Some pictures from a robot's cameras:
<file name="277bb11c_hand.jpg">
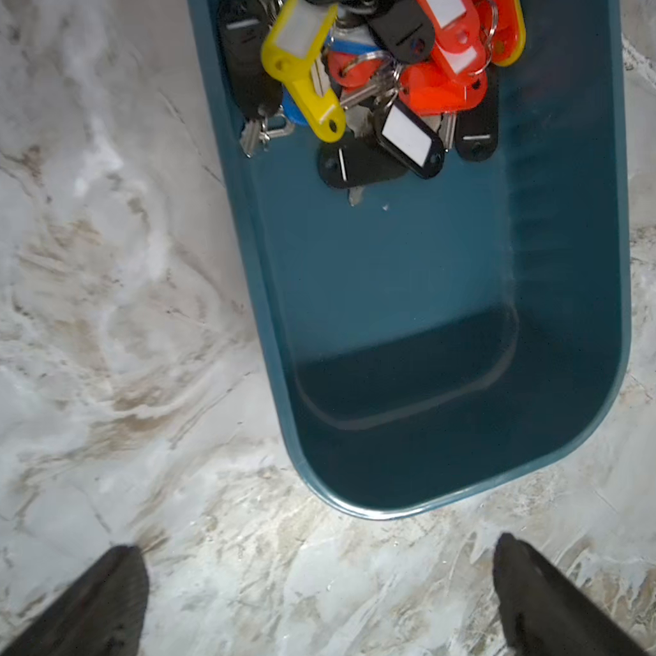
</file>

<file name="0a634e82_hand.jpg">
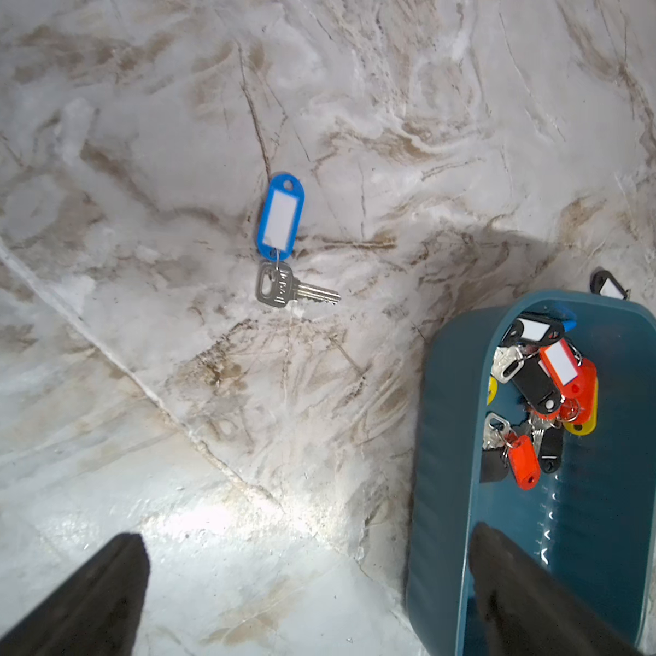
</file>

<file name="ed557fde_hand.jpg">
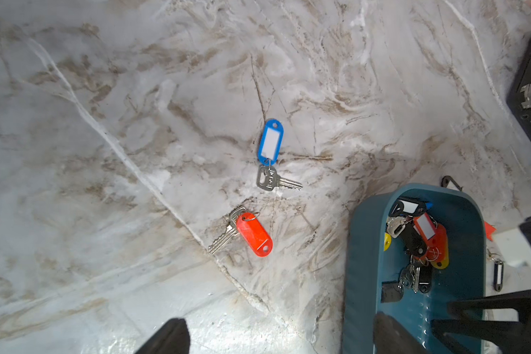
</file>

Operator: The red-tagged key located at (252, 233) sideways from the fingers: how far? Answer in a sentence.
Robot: The sideways correction needed to align the end effector with the red-tagged key located at (252, 233) is 2.9 centimetres left.
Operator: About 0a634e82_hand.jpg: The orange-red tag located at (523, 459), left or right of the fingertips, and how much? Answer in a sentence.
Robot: Relative to the jaws, the side-to-side position of the orange-red tag located at (523, 459) is 16.2 centimetres right.
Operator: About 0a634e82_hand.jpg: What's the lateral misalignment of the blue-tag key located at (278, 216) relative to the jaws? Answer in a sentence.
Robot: The left-right offset of the blue-tag key located at (278, 216) with respect to the end effector is 1.8 centimetres left.
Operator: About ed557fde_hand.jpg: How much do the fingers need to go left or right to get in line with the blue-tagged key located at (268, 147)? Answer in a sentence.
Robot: Compared with the fingertips, the blue-tagged key located at (268, 147) sits off to the side by 1.4 centimetres left.
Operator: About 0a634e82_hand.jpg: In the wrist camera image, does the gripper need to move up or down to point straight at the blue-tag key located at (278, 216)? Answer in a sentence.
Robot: Aiming the end effector at the blue-tag key located at (278, 216) requires, in the camera image, a move up.
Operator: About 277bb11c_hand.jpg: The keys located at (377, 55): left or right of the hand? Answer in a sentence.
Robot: To reach the keys located at (377, 55), the hand has to go right.
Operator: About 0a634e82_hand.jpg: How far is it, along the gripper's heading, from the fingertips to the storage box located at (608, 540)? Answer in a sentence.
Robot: For the fingertips to be even with the storage box located at (608, 540), the arm must advance 11.6 centimetres.
